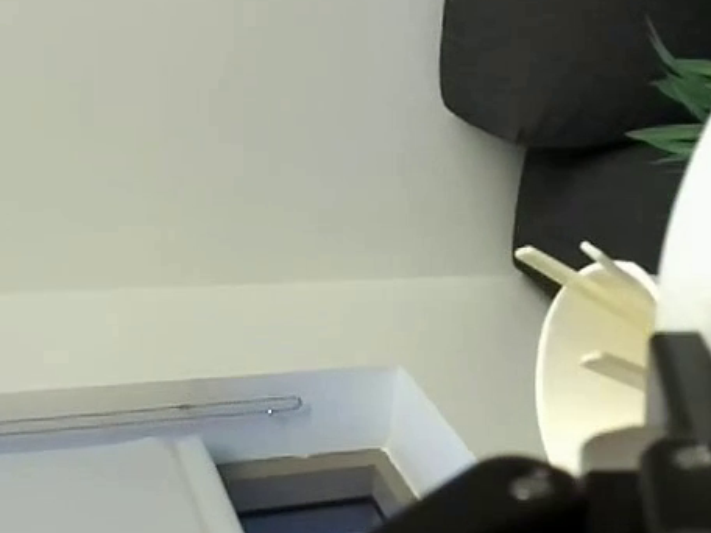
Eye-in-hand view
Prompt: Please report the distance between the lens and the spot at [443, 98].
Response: 1.59 m.

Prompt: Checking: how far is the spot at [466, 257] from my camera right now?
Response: 1.73 m.

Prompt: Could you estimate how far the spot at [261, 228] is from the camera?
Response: 1.60 m.

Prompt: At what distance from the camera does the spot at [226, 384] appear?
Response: 1.40 m.

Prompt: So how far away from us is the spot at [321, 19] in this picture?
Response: 1.51 m.

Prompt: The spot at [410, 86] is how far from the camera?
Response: 1.59 m.

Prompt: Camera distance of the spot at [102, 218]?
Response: 1.53 m.

